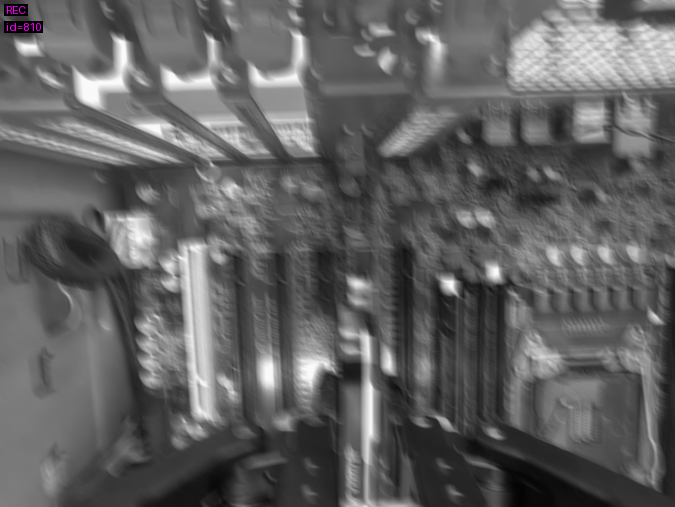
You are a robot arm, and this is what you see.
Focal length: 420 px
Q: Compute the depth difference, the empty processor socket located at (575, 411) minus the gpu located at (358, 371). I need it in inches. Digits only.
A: 3.4
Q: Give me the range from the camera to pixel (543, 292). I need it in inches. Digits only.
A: 8.2
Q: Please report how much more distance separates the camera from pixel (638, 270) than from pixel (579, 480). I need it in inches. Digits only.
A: 5.3
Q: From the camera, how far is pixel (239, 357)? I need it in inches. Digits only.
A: 8.3
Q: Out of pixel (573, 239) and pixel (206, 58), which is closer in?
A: pixel (206, 58)
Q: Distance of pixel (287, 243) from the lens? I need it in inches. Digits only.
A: 8.2
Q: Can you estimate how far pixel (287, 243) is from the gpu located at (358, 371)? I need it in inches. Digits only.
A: 3.6
